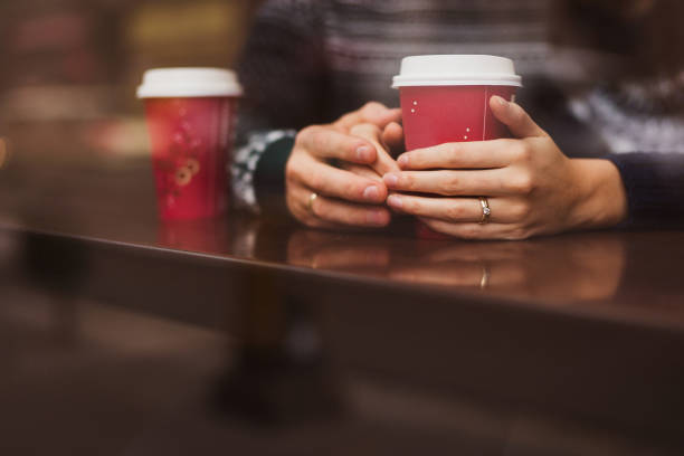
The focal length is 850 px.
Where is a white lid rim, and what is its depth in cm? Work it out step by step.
Location: (455, 83)
Edges: (392, 83), (521, 83)
Apparent size = 521 - 392 = 129 px
Real size ≈ 9.2 cm
Distance = focal length · real size / apparent size = 850 · 9.2 / 129 = 60.6 cm
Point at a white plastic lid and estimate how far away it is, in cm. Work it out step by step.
Location: (456, 70)
Edges: (392, 78), (514, 70)
Apparent size = √((514 - 392)² + (78 - 70)²) = 122 px
Real size ≈ 8.7 cm
Distance = focal length · real size / apparent size = 850 · 8.7 / 122 = 60.6 cm
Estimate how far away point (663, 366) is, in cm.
44.3
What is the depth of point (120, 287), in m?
0.650
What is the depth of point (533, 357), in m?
0.478
